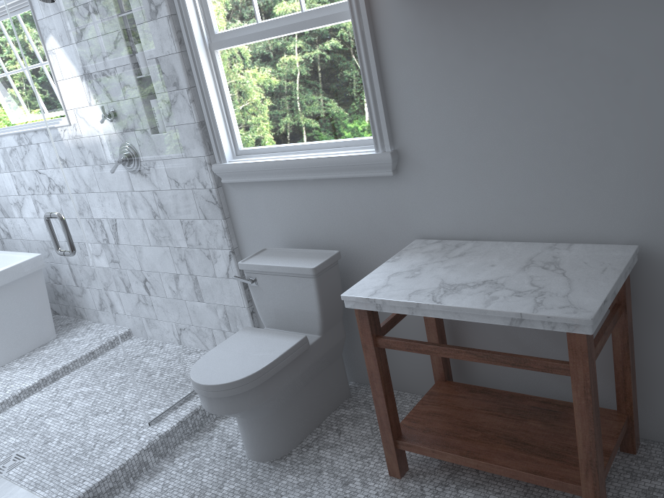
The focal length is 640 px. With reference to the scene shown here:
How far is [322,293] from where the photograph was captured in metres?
2.68

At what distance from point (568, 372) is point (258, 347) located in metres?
1.27

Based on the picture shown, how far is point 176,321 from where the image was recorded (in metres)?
5.55

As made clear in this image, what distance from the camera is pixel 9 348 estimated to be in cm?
504

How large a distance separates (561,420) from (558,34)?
1.30m

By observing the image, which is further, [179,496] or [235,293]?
[235,293]

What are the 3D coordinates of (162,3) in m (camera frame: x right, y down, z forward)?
(-0.76, -1.10, 2.87)

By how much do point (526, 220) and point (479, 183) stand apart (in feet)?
0.70

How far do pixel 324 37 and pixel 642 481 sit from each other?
1326 centimetres

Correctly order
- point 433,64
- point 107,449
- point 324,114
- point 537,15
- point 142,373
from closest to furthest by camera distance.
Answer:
point 537,15 < point 433,64 < point 107,449 < point 142,373 < point 324,114

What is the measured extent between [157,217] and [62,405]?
1.73m

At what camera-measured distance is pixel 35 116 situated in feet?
19.7

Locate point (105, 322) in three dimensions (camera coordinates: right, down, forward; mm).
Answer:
(-1984, 640, 5622)

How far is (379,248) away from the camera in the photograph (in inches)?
107

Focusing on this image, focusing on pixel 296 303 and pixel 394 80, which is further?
pixel 296 303

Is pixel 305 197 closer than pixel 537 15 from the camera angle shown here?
No

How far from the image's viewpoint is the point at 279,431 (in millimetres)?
2646

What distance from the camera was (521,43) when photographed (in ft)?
6.78

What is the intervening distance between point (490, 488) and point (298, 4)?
13587 millimetres

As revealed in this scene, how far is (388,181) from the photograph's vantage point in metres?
2.57

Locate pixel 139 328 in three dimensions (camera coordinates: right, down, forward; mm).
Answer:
(-1669, 690, 5566)

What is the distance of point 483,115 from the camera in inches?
87.8

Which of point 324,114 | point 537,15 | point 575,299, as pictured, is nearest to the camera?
point 575,299
